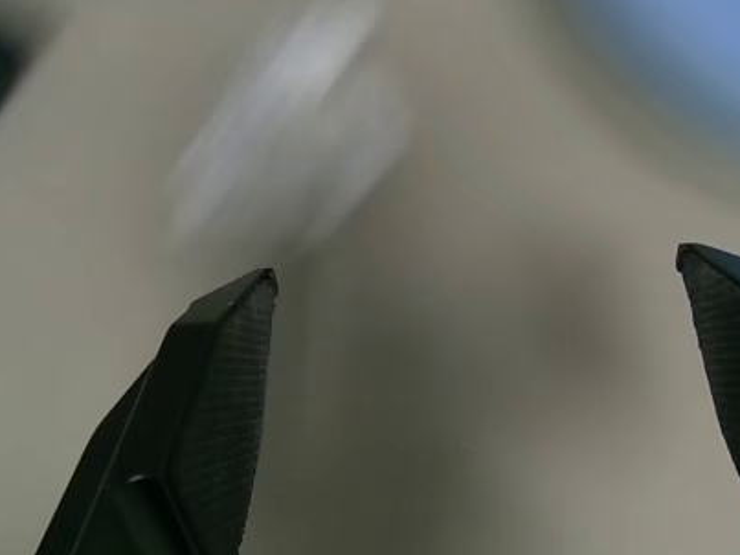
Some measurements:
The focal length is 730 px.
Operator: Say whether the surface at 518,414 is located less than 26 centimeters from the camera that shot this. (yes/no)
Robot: yes
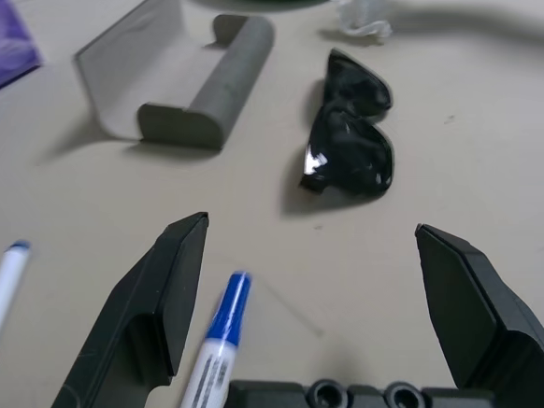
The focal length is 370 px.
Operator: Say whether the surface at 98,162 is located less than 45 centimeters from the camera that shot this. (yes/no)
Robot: yes
